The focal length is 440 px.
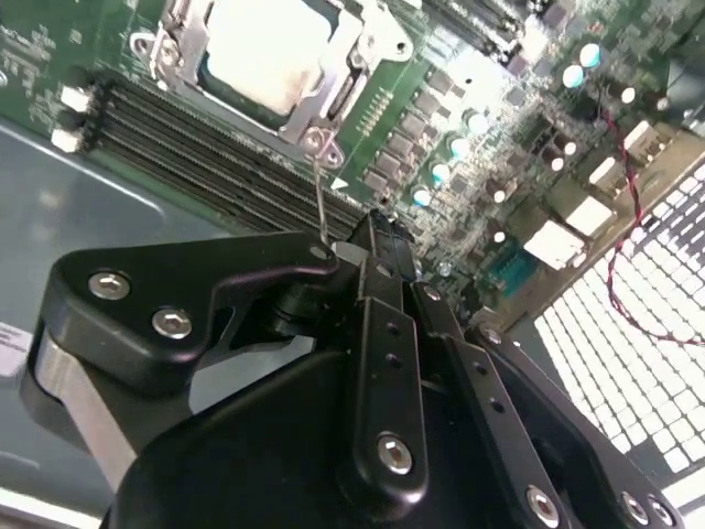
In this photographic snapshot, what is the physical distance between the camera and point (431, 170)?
8.03 inches

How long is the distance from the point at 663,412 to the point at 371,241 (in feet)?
0.349

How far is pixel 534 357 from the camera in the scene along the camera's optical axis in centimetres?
19.6

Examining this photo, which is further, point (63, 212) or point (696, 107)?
point (63, 212)

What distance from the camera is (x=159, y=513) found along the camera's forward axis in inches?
1.92

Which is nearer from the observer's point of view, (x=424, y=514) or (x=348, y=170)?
(x=424, y=514)

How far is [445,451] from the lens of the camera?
76 mm

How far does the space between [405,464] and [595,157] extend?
18.3 cm

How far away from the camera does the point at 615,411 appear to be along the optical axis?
0.492 feet

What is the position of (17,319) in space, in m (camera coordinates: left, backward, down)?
(0.218, -0.283, 0.037)

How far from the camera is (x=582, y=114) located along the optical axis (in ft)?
0.622

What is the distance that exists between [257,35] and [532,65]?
0.114m

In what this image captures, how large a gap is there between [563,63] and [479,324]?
12.8 cm

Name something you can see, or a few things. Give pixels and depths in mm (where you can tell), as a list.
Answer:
- cpu cover (182, 50): 177 mm
- thin wire locking lever (321, 203)

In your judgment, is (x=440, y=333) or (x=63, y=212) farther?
(x=63, y=212)

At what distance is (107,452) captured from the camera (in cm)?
6.5

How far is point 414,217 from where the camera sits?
0.221 metres

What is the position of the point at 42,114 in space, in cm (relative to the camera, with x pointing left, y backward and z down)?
(14.2, -19.9, -6.9)
